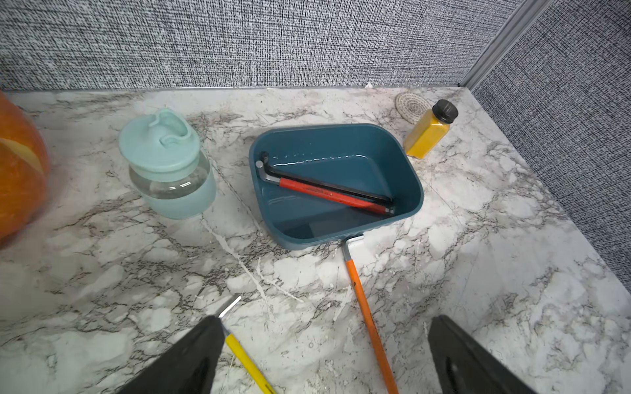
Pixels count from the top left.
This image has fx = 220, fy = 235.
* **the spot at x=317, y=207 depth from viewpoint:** 341 mm.
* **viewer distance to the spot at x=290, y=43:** 418 mm.
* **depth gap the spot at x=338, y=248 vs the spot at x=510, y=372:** 259 mm.
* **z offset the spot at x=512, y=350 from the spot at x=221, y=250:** 47 mm.
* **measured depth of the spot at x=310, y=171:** 364 mm.
